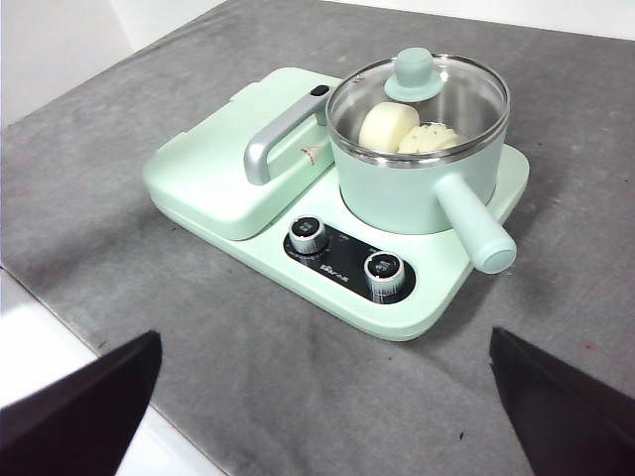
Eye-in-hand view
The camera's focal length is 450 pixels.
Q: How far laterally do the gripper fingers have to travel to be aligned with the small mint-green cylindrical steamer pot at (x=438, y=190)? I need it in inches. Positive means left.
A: -3.5
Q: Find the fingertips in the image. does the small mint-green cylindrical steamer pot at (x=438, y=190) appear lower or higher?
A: higher
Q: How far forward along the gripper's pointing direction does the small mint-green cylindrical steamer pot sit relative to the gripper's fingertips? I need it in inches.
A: 9.5
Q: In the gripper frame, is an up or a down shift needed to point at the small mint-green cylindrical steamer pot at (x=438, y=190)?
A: down
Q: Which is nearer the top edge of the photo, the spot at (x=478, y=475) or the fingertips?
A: the fingertips
